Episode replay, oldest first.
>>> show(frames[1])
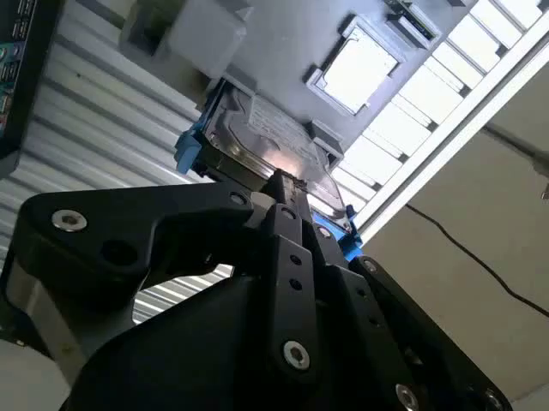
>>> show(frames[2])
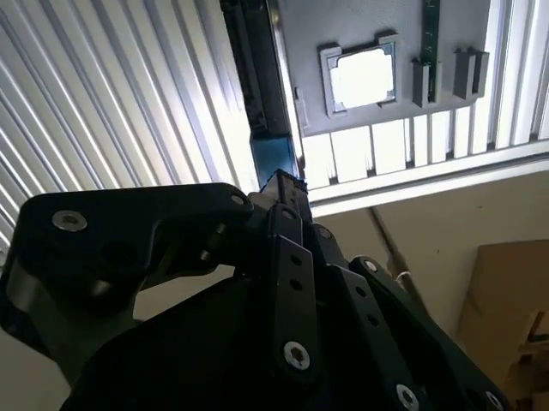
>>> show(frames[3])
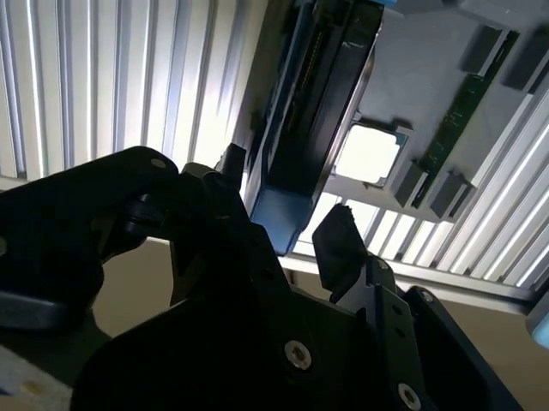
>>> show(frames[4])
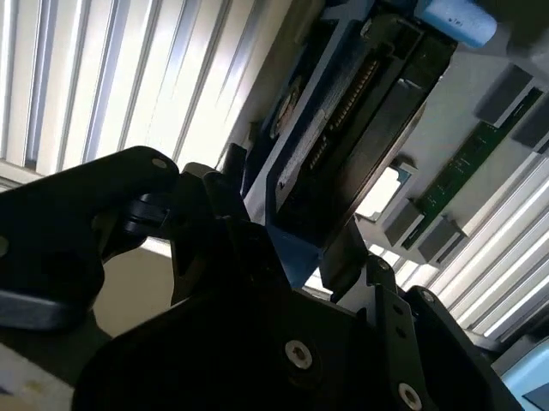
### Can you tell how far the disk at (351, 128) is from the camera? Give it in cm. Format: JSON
{"estimate_cm": 9.4}

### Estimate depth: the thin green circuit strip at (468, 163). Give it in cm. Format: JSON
{"estimate_cm": 23.8}

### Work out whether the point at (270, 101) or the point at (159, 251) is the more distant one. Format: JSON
{"estimate": "point at (159, 251)"}

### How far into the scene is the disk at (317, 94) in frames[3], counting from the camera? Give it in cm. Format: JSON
{"estimate_cm": 11.5}

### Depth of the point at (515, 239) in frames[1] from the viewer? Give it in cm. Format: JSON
{"estimate_cm": 139.4}

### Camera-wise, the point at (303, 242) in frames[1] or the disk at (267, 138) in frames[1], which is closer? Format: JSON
{"estimate": "point at (303, 242) in frames[1]"}

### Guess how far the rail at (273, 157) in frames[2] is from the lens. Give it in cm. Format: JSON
{"estimate_cm": 16.8}

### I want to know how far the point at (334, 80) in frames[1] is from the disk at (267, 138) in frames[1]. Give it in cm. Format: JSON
{"estimate_cm": 10.8}

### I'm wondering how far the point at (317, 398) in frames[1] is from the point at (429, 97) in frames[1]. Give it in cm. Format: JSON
{"estimate_cm": 31.3}

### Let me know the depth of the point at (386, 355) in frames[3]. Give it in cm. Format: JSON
{"estimate_cm": 7.2}

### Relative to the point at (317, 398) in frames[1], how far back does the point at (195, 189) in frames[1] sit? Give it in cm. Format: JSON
{"estimate_cm": 3.5}

